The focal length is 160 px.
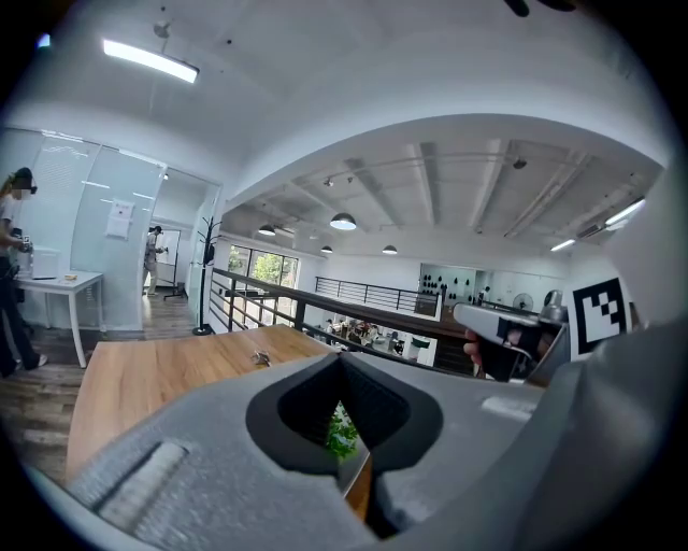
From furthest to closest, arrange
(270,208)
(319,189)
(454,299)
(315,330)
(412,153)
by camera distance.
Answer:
(454,299)
(270,208)
(319,189)
(412,153)
(315,330)

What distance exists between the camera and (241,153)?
226.4cm

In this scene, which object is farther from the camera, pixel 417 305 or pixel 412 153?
pixel 417 305

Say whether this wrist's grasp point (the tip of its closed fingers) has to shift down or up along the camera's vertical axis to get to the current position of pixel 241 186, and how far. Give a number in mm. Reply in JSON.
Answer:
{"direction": "up", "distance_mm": 1370}

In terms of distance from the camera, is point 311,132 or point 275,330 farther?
point 311,132

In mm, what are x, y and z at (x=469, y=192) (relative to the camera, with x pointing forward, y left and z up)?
(3299, -3297, 2097)

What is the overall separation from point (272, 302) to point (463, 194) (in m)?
8.09

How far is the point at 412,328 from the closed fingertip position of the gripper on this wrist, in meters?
0.70

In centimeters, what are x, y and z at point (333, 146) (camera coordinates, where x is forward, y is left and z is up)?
(111.5, 5.9, 101.7)

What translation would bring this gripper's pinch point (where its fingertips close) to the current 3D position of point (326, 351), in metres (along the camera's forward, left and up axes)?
(0.654, 0.082, -0.336)

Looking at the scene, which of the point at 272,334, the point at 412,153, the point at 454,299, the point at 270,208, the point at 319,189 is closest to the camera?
the point at 272,334

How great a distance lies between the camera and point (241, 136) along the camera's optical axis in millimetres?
2144

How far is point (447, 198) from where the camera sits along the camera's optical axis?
3884mm

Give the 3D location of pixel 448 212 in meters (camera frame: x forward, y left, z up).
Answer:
(4.528, -3.478, 1.970)

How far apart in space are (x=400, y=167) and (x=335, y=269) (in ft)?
17.34

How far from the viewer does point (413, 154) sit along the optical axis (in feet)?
8.38

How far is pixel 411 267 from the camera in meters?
6.19

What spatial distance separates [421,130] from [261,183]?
179.9cm

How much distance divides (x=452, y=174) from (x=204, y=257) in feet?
16.69

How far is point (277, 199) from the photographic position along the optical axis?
16.127 ft

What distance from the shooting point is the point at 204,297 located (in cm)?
213.7

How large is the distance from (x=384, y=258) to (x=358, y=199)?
2.95 m

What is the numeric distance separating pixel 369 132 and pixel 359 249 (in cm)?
615.5

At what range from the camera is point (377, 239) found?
6.71 metres

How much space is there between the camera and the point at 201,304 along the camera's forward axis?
2.00m

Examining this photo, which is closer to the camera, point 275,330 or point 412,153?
point 275,330

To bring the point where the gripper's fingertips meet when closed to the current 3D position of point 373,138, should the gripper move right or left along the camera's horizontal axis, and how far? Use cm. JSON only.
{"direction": "right", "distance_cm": 22.7}
